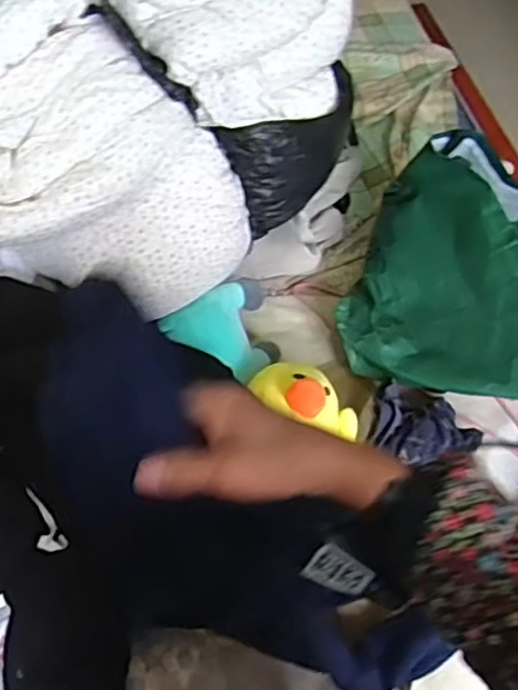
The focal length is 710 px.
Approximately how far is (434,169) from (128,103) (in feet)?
1.422

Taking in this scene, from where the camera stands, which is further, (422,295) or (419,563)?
(422,295)

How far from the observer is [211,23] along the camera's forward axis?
2.654ft

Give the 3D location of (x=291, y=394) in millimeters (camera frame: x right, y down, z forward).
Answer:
(43, 61, 878)

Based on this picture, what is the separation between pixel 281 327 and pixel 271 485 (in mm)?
712

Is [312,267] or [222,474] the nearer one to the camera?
[222,474]

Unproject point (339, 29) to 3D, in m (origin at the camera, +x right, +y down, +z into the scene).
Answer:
(0.102, -0.390, 0.885)

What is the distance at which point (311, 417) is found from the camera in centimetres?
87.4

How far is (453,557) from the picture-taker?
37.8 centimetres

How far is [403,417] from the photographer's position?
3.031ft

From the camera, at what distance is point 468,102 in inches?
55.23

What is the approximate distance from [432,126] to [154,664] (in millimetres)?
1043

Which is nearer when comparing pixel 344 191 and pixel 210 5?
pixel 210 5

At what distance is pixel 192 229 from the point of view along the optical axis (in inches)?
34.28

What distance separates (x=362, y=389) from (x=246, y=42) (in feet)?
1.547

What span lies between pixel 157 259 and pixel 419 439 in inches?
15.58

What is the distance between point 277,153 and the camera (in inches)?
35.19

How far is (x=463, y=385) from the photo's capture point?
3.075 feet

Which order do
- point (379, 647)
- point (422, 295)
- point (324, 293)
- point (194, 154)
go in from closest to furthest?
point (379, 647) < point (194, 154) < point (422, 295) < point (324, 293)

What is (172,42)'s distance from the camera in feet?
2.679

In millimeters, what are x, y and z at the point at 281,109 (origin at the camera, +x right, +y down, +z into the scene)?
(29, -287, 879)

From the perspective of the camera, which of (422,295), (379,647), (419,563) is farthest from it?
(422,295)

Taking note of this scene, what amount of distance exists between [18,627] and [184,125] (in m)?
0.591
